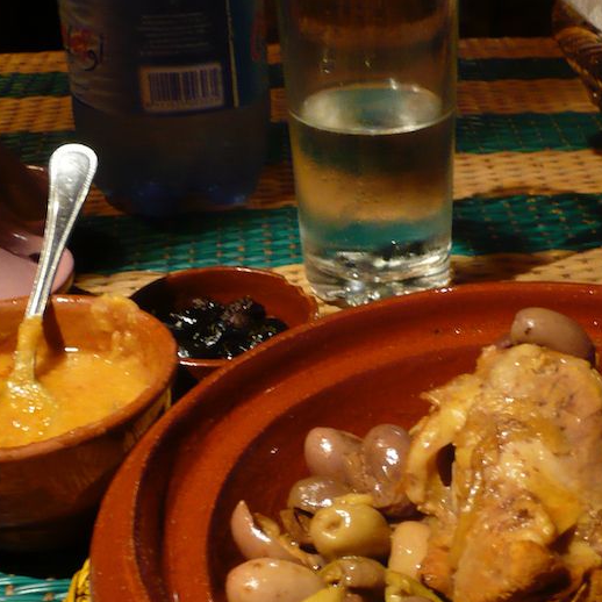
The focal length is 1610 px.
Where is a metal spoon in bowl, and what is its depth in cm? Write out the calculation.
Pixel: (59, 224)
Edges: (21, 413), (74, 144)
Size in the image = sqrt((74 - 21)^2 + (413 - 144)^2) = 274 px
True size: about 8.8 cm
Distance from the camera = focal length * true size / size in the image = 1610 * 8.8 / 274 = 51.7 cm
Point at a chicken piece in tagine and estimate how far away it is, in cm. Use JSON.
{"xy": [549, 493], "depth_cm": 40.1}
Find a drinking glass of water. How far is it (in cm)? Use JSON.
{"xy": [368, 92], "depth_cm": 57.2}
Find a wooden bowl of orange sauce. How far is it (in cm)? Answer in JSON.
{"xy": [5, 439], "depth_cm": 46.6}
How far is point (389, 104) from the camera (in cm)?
57.3
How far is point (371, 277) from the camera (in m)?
0.598
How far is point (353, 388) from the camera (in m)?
0.465
